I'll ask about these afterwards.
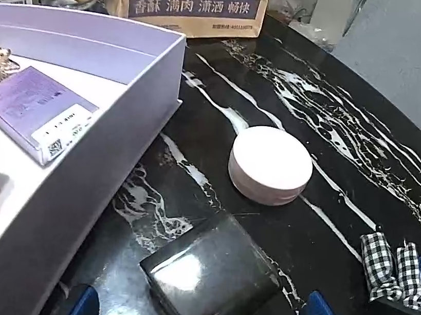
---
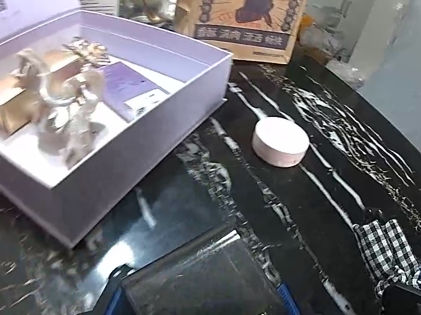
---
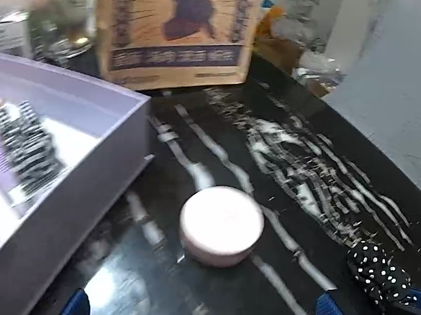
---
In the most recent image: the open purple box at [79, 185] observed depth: 16.7 cm
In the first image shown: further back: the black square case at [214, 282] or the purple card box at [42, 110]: The purple card box
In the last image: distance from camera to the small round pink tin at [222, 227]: 19.0 cm
